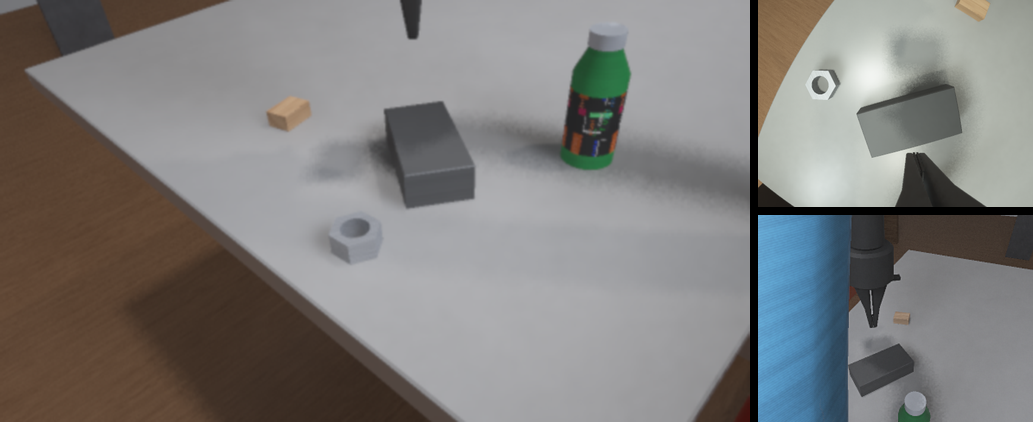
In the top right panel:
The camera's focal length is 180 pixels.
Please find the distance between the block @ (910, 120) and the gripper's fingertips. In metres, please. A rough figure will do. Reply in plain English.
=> The separation between the fingertips and the block @ (910, 120) measures 0.10 metres.
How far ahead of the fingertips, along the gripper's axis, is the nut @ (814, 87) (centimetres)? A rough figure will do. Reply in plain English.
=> Depth-wise, along the approach, the nut @ (814, 87) lies in front of the fingers by 12 centimetres.
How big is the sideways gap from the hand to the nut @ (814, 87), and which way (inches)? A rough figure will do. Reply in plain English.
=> The side offset from the fingertips to the nut @ (814, 87) works out to 5 inches to the left.
